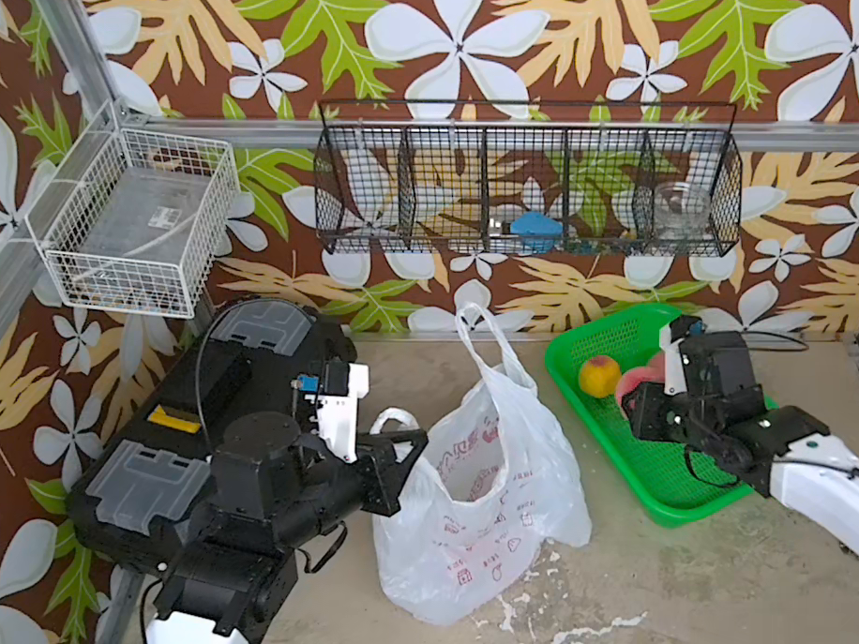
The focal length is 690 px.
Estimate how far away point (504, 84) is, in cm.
91.0
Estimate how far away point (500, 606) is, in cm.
92.1
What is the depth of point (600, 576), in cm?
94.5
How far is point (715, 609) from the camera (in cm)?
92.4
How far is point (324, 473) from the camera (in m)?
0.61
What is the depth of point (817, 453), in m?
0.59
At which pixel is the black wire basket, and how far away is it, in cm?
(445, 177), 98.7 cm
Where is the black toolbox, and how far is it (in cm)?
(262, 351), 96.9 cm
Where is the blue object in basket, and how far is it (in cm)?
(536, 232), 96.6 cm
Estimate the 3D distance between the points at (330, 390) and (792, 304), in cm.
91.6
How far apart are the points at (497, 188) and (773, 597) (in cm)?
69.0
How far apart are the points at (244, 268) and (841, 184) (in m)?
0.96
